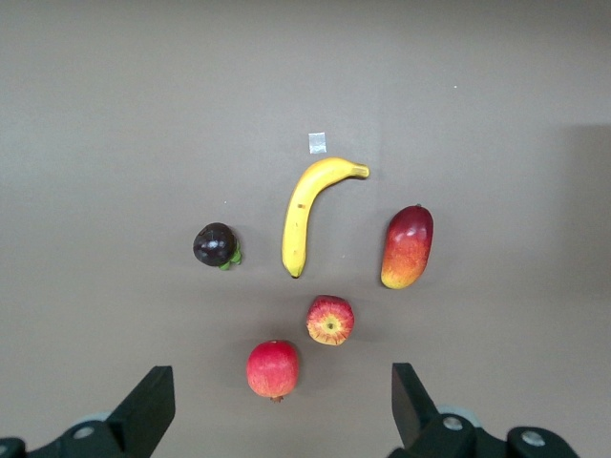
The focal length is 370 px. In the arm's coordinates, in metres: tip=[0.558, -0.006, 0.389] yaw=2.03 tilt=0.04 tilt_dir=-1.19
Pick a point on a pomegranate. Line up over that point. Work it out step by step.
Pomegranate: pixel (272, 366)
Spot straight below the gripper: (313, 251)
Gap right in the image ≈ -0.057 m
Gap up in the image ≈ -0.150 m
Image right, in the arm's axes = (cos(yaw), sin(yaw)) = (cos(2.03), sin(2.03)) = (-0.443, 0.896)
Image up, in the arm's axes = (-sin(yaw), cos(yaw)) = (-0.896, -0.443)
Move = gap right × image right + gap up × image up = -0.057 × (-0.443, 0.896) + (-0.150) × (-0.896, -0.443) = (0.160, 0.015) m
New position = tip + move = (0.558, -0.006) + (0.160, 0.015) = (0.718, 0.009) m
Distance to move = √(0.160² + 0.015²) = 0.161 m
Already lined up (within 0.02 m)? 0.161 ≥ 0.02, so no
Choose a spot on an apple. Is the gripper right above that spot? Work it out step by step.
Apple: pixel (329, 323)
Spot straight below the gripper: (313, 251)
Gap right in the image ≈ 0.023 m
Gap up in the image ≈ -0.092 m
Image right, in the arm's axes = (cos(yaw), sin(yaw)) = (cos(2.03), sin(2.03)) = (-0.443, 0.896)
Image up, in the arm's axes = (-sin(yaw), cos(yaw)) = (-0.896, -0.443)
Move = gap right × image right + gap up × image up = 0.023 × (-0.443, 0.896) + (-0.092) × (-0.896, -0.443) = (0.072, 0.061) m
New position = tip + move = (0.558, -0.006) + (0.072, 0.061) = (0.630, 0.055) m
Distance to move = √(0.072² + 0.061²) = 0.094 m
Lined up (within 0.02 m)? 0.094 ≥ 0.02, so no
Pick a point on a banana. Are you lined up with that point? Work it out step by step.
Banana: pixel (329, 171)
Spot straight below the gripper: (313, 251)
Gap right in the image ≈ 0.026 m
Gap up in the image ≈ 0.118 m
Image right, in the arm's axes = (cos(yaw), sin(yaw)) = (cos(2.03), sin(2.03)) = (-0.443, 0.896)
Image up, in the arm's axes = (-sin(yaw), cos(yaw)) = (-0.896, -0.443)
Move = gap right × image right + gap up × image up = 0.026 × (-0.443, 0.896) + 0.118 × (-0.896, -0.443) = (-0.117, -0.029) m
New position = tip + move = (0.558, -0.006) + (-0.117, -0.029) = (0.441, -0.035) m
Distance to move = √((-0.117)² + (-0.029)²) = 0.121 m
Lined up (within 0.02 m)? 0.121 ≥ 0.02, so no
